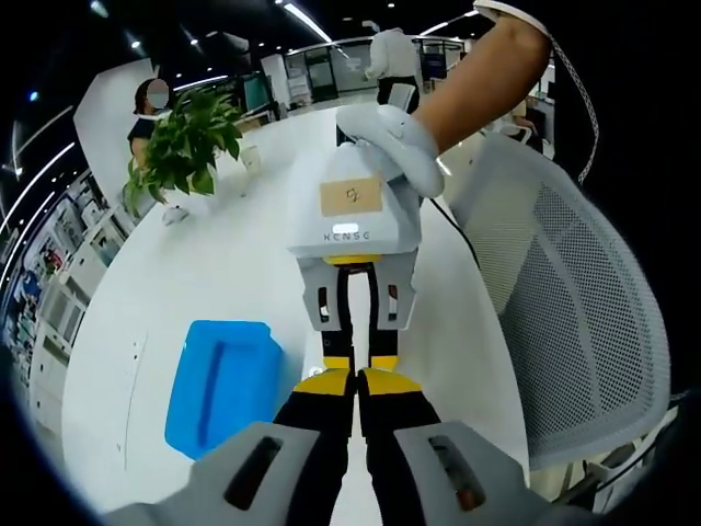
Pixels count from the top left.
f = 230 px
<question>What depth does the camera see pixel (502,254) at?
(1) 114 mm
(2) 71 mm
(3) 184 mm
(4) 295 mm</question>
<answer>(4)</answer>
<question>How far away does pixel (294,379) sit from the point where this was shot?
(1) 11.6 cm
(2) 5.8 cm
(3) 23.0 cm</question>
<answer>(3)</answer>
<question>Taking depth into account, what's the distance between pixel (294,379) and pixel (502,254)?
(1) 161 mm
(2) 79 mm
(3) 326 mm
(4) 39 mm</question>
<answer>(3)</answer>
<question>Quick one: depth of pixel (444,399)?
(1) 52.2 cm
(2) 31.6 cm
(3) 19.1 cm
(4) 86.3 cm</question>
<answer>(3)</answer>
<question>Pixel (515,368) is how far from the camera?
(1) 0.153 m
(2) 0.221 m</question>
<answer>(2)</answer>
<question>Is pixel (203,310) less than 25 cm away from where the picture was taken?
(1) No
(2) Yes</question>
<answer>(1)</answer>
